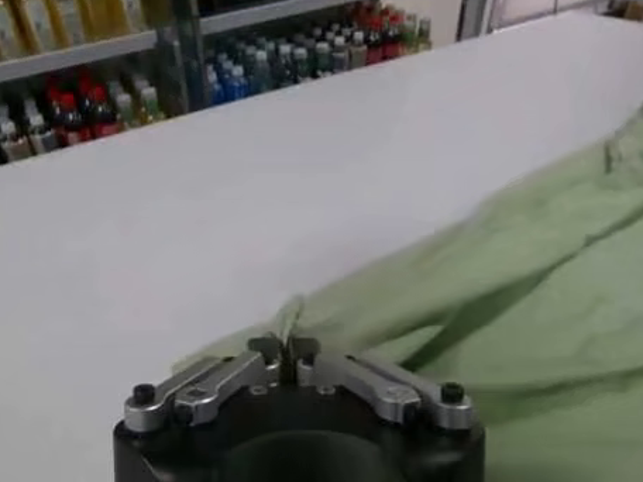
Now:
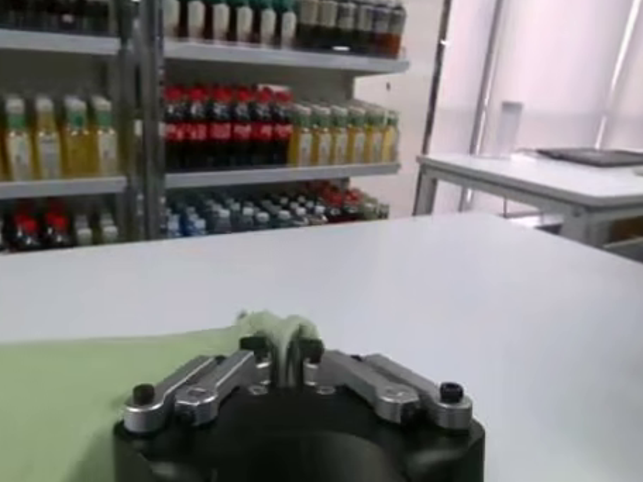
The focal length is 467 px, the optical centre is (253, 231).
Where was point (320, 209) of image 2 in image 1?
[359, 35]
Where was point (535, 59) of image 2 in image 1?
out of view
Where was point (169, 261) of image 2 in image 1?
[285, 119]
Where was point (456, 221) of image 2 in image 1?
[553, 31]
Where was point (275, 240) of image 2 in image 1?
[377, 80]
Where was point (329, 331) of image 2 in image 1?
[488, 171]
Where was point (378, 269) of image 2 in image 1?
[500, 98]
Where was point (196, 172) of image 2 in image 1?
[227, 12]
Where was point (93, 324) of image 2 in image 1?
[255, 197]
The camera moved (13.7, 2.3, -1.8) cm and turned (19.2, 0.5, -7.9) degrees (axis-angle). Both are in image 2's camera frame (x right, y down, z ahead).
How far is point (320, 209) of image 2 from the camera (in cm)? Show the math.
In image 1: (359, 35)
Lens distortion: small
Without the rotation = (359, 35) rotated by (-19.2, -0.5, 7.9) degrees = (361, 216)
Disparity in x = 361 - 320 = 41 px
Pixels from centre = 361 - 253 = 108 px
Depth = (focal length * move right - pixels from centre * move ahead) / disparity = (467 * 13.7 - 108 * (-1.8)) / 41 = (6397.9 - (-194.4)) / 41 = 6592.3 / 41 = 160.8 cm
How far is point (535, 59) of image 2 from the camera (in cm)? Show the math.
In image 1: out of view, so can't triangulate
Depth: about 281.0 cm
